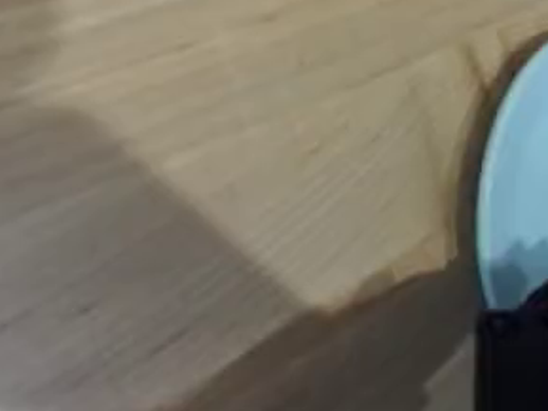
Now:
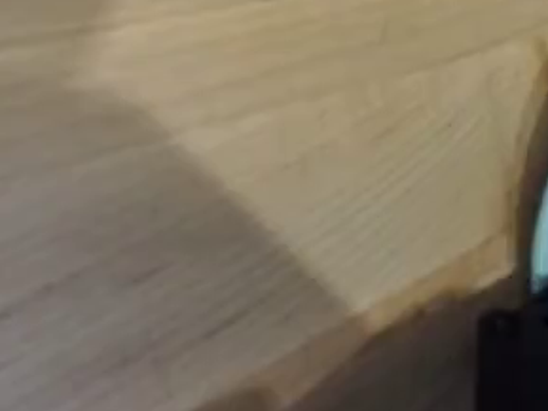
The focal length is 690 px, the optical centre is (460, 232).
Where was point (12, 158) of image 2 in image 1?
out of view
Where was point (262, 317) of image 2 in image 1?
[206, 329]
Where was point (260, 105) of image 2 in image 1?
[184, 143]
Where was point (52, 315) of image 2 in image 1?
[9, 347]
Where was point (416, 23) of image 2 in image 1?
[333, 49]
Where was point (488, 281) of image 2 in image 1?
[432, 274]
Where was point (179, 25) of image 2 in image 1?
[98, 84]
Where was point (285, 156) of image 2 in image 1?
[213, 185]
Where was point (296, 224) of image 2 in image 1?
[231, 244]
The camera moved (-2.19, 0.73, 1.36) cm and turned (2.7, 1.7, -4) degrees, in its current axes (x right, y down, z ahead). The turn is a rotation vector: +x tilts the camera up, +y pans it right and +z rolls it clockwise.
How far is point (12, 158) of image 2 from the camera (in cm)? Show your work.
Match in image 1: out of view, so can't triangulate
Depth by eye ≈ 9.3 cm
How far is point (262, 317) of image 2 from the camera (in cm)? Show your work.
Match in image 1: (206, 329)
Lens distortion: small
With the camera's turn undone = (206, 329) rotated by (-2.7, -1.7, 4) degrees = (173, 345)
Parallax in x = 173 − 262 = -89 px
Pixels from centre = 173 − 460 = -287 px
Depth = (focal length × move right − pixels from centre × move ahead) ÷ parallax = (690 × (-2.19) − (-287) × 1.36) ÷ (-89) = (-1511.1 − (-390.32)) ÷ (-89) = -1120.78 ÷ (-89) = 12.6 cm
